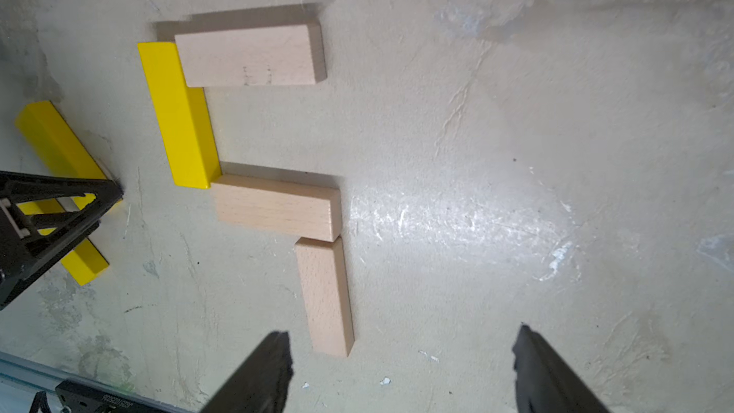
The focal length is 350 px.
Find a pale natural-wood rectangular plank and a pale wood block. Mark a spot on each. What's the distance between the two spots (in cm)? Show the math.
Pale natural-wood rectangular plank: at (261, 56), depth ~ 19.5 cm
Pale wood block: at (320, 256), depth ~ 23.4 cm
Difference across the image ~ 11.7 cm
Depth difference = 23.4 - 19.5 = 3.9 cm
Straight-line distance = sqrt(difference across the image**2 + depth difference**2) = sqrt(11.7**2 + 3.9**2) = 12.3 cm
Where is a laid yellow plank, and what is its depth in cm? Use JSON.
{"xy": [54, 142], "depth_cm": 26.5}
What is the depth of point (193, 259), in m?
0.293
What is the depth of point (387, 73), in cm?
19.3
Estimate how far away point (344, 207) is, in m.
0.232
